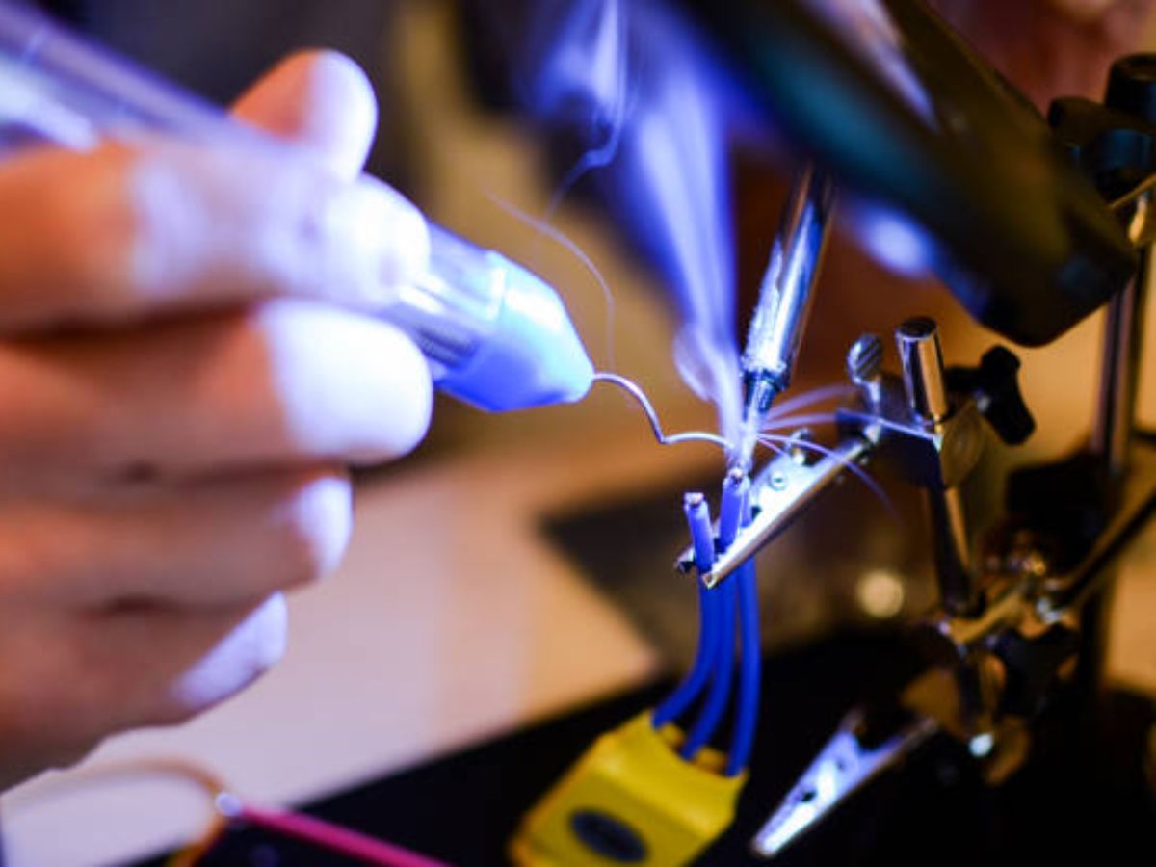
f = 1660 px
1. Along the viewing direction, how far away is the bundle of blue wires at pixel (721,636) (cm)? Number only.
30.6
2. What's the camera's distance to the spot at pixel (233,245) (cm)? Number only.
23.7
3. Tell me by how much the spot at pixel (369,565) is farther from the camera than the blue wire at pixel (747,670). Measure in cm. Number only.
15.5
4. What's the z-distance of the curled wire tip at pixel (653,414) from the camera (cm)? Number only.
30.3
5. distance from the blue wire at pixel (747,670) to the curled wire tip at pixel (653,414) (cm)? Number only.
5.4
